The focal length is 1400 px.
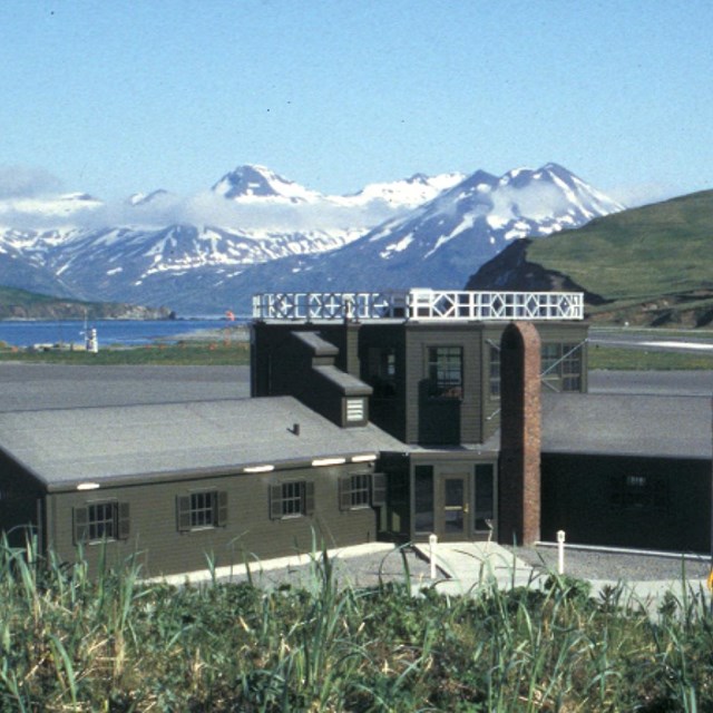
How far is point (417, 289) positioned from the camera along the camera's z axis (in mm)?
38375

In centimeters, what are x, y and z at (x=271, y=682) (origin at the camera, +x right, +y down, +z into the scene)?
(-61, 233, 1004)

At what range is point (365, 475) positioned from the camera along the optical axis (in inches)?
1390

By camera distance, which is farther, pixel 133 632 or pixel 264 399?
pixel 264 399

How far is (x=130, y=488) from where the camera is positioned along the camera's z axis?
29922 mm

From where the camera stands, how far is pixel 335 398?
37.0 meters

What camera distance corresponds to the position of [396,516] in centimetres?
3516

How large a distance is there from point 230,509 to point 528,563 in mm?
6895

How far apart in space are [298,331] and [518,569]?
13589 millimetres

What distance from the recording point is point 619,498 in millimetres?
34062

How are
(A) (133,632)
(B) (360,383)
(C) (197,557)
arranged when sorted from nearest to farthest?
1. (A) (133,632)
2. (C) (197,557)
3. (B) (360,383)

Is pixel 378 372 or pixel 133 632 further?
pixel 378 372

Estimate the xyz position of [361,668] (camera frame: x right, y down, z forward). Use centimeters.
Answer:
(4, 242, 1088)

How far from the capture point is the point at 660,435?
34.8 meters

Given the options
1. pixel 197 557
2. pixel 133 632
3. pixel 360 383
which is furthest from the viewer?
pixel 360 383

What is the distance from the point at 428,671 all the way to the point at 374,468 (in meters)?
24.6

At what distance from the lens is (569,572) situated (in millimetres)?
30719

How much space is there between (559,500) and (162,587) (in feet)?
70.7

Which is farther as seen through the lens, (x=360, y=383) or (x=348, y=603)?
(x=360, y=383)

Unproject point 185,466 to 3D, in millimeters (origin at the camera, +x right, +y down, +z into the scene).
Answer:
(-3801, 2439, 31188)

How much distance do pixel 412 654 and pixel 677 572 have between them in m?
20.2

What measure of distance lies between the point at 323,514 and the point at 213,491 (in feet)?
11.8

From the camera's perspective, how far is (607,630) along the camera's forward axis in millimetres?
12266
